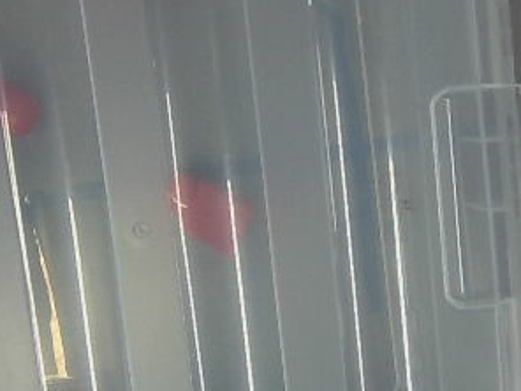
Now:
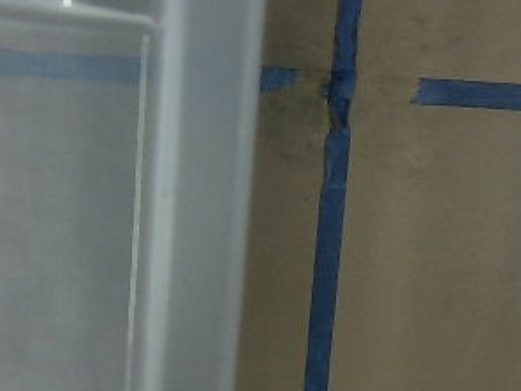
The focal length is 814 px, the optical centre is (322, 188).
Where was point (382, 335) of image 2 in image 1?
out of view
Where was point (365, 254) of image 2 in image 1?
out of view
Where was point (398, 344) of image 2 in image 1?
out of view
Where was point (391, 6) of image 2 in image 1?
out of view
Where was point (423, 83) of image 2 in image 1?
out of view
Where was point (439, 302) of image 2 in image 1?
out of view
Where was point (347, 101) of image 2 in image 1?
out of view
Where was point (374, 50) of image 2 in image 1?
out of view
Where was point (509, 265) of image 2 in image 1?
out of view
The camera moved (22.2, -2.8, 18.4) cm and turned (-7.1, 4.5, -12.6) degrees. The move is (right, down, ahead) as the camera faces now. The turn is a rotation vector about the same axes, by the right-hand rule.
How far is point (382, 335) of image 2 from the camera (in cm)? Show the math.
Same point in image 1: out of view, so can't triangulate
Depth by eye ~ 33.5 cm
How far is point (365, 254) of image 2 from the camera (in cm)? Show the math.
Same point in image 1: out of view, so can't triangulate
Depth by eye ~ 32.5 cm
